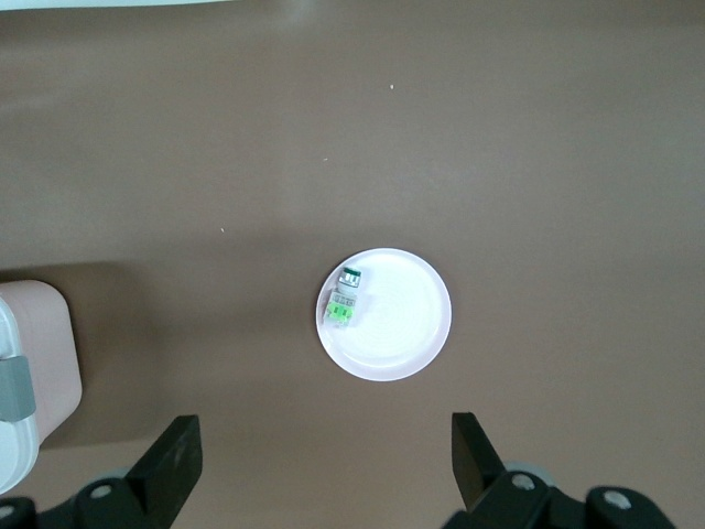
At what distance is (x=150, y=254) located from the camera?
575mm

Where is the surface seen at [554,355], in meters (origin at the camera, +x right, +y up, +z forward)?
(0.290, -0.130, 0.616)

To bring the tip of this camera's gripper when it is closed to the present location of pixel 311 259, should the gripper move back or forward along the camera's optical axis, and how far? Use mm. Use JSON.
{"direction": "forward", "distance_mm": 421}

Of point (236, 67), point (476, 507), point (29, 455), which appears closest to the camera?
point (476, 507)

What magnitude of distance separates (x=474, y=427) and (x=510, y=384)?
1.750 ft

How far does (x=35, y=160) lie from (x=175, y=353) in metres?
0.313

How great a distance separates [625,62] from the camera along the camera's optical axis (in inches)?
22.43

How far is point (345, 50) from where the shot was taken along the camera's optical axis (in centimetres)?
55.4

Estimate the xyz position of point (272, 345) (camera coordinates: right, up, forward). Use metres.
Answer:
(-0.115, -0.111, 0.597)

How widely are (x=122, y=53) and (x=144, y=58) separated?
0.093ft

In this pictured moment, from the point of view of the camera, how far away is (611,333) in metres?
0.615

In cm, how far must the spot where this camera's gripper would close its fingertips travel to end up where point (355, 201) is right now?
44.0

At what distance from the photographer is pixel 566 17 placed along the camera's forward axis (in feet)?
1.835

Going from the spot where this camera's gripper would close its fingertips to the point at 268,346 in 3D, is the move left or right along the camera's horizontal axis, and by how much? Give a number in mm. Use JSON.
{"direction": "left", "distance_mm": 111}

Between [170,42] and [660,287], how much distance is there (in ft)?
2.469

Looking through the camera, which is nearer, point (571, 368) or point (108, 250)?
point (108, 250)

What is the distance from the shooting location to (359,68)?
1.828 ft

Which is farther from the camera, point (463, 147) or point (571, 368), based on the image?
point (571, 368)

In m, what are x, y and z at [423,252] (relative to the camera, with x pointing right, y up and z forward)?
(0.095, 0.018, 0.590)

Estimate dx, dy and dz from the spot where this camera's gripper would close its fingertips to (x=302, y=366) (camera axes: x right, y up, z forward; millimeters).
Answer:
(-63, -82, 439)

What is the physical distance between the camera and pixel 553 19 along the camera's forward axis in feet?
1.835

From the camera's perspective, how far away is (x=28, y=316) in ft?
1.562

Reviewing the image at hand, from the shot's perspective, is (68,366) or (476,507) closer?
(476,507)

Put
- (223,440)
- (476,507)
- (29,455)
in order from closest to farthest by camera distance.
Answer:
1. (476,507)
2. (29,455)
3. (223,440)

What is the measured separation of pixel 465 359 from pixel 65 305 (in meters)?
0.553

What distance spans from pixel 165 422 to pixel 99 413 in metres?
0.093

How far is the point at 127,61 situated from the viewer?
21.43 inches
